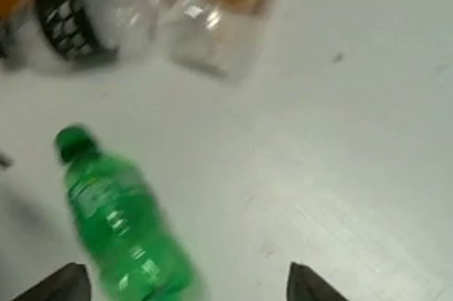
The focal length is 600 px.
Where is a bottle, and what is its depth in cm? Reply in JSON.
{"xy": [146, 272], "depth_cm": 38.5}
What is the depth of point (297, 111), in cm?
44.9
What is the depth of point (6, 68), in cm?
51.9
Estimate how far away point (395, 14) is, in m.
0.45
